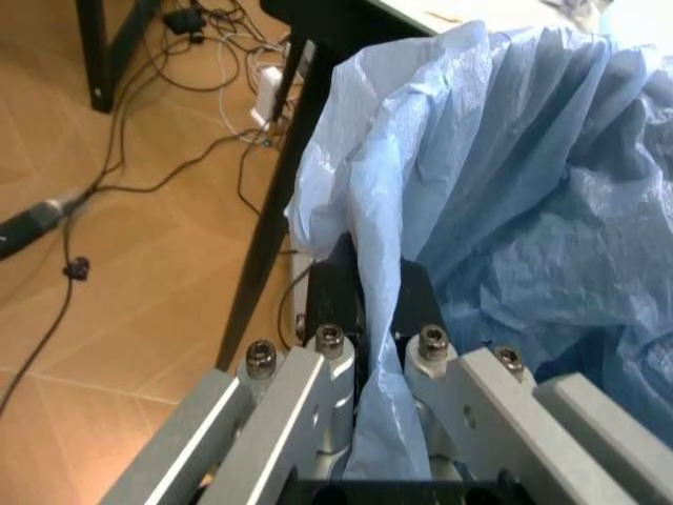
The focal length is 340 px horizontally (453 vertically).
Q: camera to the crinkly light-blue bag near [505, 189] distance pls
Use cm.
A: 16.7 cm
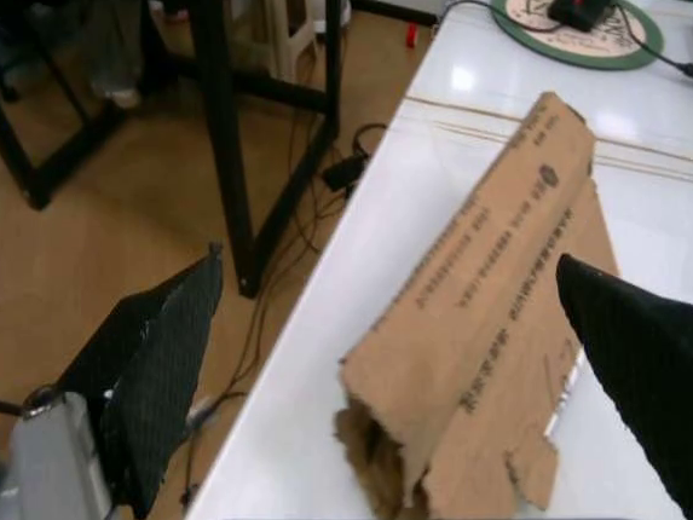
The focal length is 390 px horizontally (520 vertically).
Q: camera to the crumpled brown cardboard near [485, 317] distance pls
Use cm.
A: 17.8 cm
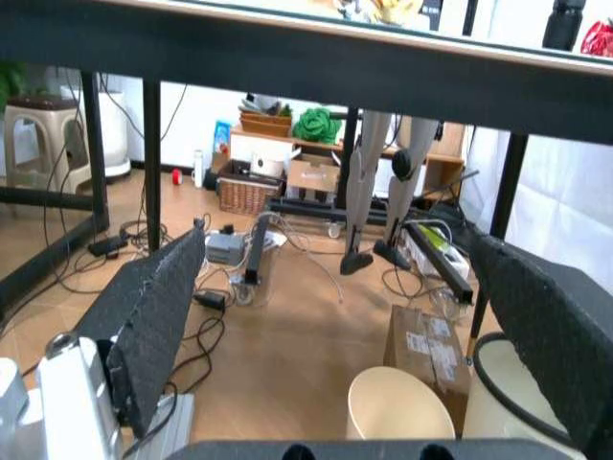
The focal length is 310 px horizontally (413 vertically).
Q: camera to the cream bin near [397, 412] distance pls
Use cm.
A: 77.3 cm
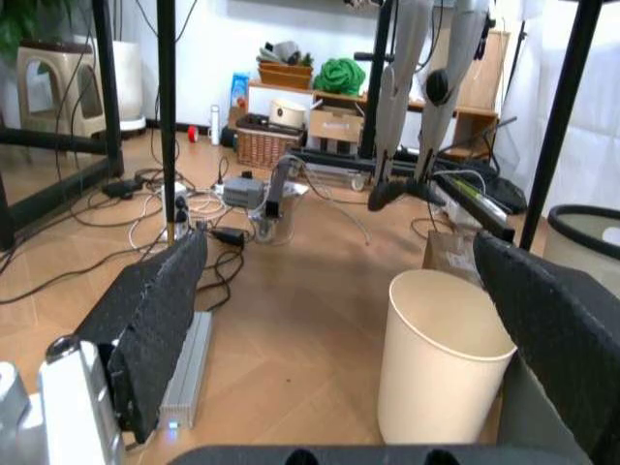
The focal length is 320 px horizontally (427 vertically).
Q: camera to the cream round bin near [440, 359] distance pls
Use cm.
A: 50.2 cm
